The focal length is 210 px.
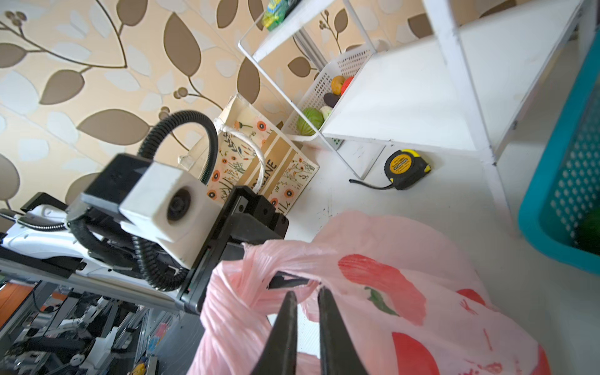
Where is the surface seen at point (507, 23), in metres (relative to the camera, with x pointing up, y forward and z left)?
(0.174, 0.245, -0.233)

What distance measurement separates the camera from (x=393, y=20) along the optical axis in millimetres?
544

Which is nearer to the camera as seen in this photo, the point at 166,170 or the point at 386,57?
the point at 166,170

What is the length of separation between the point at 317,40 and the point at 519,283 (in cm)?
83.2

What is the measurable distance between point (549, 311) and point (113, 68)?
3.131ft

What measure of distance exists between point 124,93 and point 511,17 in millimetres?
835

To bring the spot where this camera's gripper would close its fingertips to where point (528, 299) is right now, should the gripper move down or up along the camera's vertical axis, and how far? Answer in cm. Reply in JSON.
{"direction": "down", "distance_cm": 7.2}

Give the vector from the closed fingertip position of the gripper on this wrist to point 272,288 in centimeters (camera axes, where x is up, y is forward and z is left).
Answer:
(-1.0, 3.3, 2.0)

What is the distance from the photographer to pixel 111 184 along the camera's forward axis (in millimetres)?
105

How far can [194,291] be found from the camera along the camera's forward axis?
0.149 meters

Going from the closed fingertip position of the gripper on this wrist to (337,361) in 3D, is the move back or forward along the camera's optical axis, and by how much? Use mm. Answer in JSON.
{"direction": "back", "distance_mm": 36}

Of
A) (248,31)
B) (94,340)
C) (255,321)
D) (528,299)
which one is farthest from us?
(94,340)

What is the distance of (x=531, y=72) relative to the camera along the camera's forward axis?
7.68 inches

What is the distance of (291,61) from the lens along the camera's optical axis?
0.812m

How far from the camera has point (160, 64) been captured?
61.8cm

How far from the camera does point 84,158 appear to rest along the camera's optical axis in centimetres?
58.1

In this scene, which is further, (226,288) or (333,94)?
(333,94)

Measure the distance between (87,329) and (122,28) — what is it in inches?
51.73

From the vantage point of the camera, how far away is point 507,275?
0.834 feet

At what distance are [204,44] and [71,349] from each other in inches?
53.88

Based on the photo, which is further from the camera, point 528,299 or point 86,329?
point 86,329

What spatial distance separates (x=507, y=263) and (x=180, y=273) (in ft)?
1.185

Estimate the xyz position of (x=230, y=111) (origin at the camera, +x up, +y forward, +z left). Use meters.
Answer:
(0.164, 0.521, 0.192)

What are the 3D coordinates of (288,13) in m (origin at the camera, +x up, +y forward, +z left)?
(0.190, 0.253, 0.023)

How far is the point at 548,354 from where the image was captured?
205 millimetres

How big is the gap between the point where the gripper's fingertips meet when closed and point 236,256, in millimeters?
76

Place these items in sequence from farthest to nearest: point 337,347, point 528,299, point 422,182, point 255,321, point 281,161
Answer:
1. point 281,161
2. point 422,182
3. point 528,299
4. point 255,321
5. point 337,347
